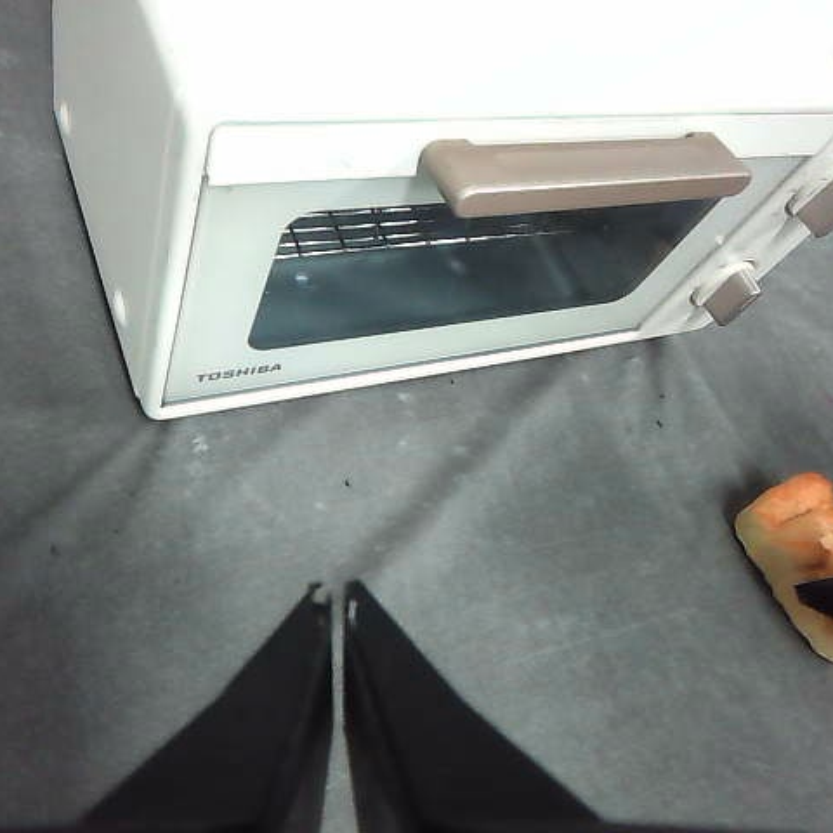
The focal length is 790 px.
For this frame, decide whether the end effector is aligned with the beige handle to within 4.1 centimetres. no
